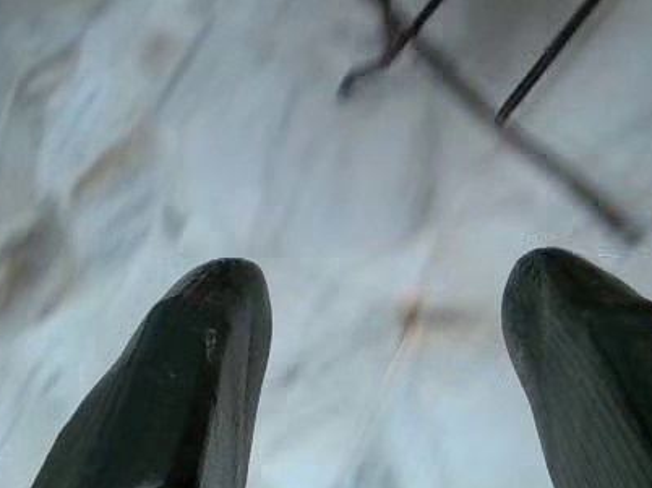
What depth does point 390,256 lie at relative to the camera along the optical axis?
1035 mm

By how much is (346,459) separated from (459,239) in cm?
35.3

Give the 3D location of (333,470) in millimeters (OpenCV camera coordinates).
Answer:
(10, 312, 915)

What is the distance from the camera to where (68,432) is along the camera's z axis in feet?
0.221

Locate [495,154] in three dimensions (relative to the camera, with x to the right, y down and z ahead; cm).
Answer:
(26.3, -13.8, 102.0)

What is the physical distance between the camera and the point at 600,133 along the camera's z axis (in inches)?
36.98

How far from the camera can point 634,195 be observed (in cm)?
87.7

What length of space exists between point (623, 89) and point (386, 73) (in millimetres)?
454

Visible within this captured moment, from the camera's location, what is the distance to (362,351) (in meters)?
0.980

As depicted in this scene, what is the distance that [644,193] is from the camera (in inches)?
34.32

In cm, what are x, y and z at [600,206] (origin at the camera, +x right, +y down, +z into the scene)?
(37.3, -5.0, 88.8)

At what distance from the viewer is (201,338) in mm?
71

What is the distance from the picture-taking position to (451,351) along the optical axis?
0.904 m

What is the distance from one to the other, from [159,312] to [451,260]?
913 millimetres

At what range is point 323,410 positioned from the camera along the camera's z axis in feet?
3.171
